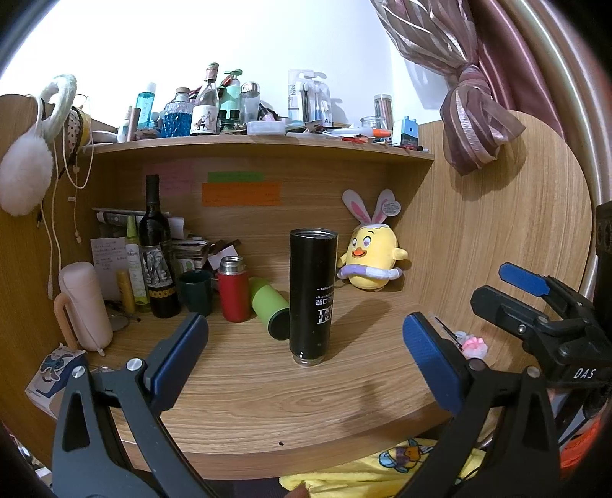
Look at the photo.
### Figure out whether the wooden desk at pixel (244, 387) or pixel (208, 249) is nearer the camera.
wooden desk at pixel (244, 387)

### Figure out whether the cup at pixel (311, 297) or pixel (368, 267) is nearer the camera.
cup at pixel (311, 297)

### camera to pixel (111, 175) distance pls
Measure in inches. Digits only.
17.0

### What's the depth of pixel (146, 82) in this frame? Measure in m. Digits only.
0.431

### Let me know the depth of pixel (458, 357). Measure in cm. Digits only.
7.0

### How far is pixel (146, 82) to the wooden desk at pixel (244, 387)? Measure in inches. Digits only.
31.0

